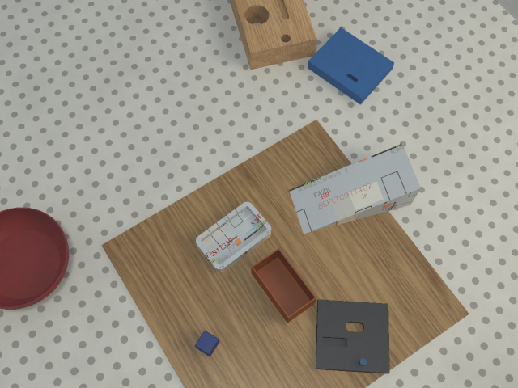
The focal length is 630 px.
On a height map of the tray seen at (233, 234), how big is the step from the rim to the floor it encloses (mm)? 11
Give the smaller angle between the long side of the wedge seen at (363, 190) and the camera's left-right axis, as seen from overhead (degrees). 16
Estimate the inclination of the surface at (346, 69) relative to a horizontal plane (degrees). 0
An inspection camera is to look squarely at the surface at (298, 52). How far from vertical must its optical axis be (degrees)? 90
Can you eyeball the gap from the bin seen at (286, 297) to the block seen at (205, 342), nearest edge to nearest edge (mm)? 96
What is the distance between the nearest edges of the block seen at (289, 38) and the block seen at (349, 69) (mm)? 6
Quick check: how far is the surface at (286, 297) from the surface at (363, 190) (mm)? 202
